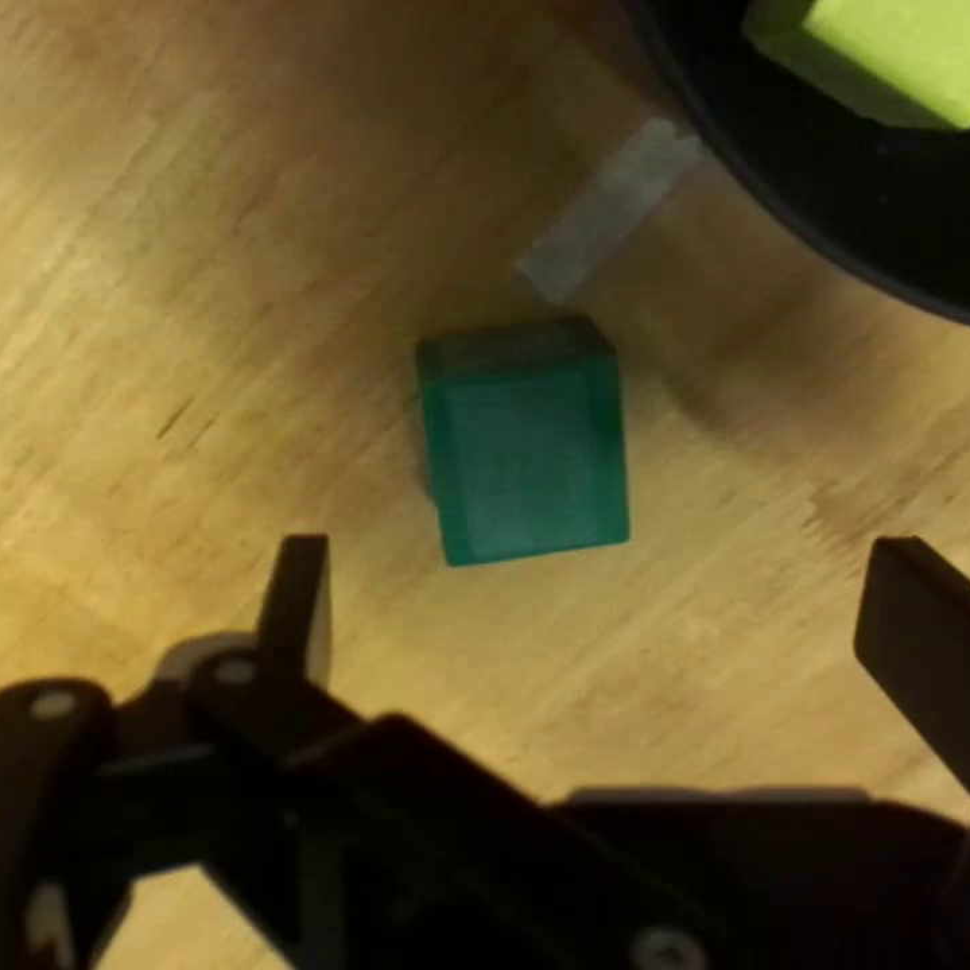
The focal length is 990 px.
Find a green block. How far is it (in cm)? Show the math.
Location: (530, 465)
Edge pixels: (510, 324), (541, 555)
Size in pixels = √((541 − 510)² + (555 − 324)²) = 233 px
Actual size ≈ 4.7 cm
Distance from the camera = focal length × actual size / size in pixels = 990 × 4.7 / 233 = 20.0 cm
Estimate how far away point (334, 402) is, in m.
0.210
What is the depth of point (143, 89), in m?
0.183
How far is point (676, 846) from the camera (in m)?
0.089
